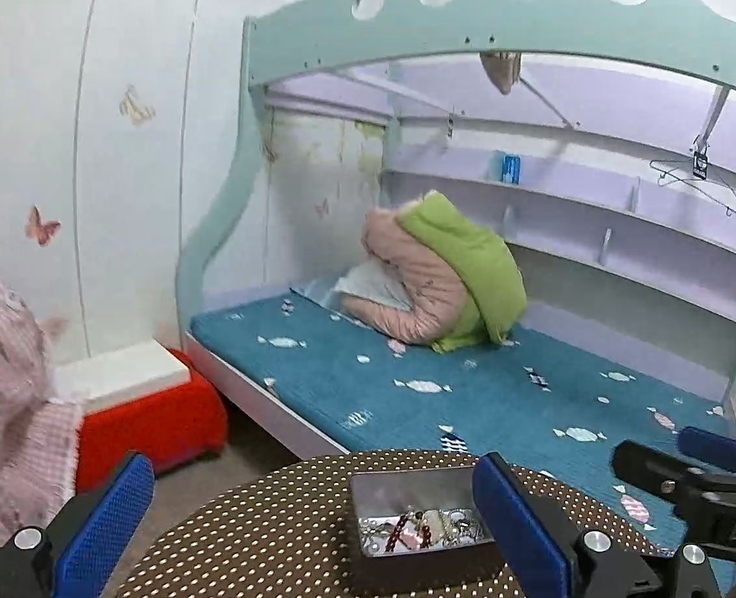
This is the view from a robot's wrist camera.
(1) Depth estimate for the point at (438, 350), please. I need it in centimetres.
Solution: 143.6 centimetres.
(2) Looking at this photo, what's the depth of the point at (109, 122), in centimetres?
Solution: 103.4 centimetres.
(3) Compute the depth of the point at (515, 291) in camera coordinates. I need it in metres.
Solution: 1.475 metres.
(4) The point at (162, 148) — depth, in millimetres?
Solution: 1210 millimetres.
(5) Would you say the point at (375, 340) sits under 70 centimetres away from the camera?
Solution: Nope.
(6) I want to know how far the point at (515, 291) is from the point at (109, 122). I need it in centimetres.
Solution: 156.9 centimetres.
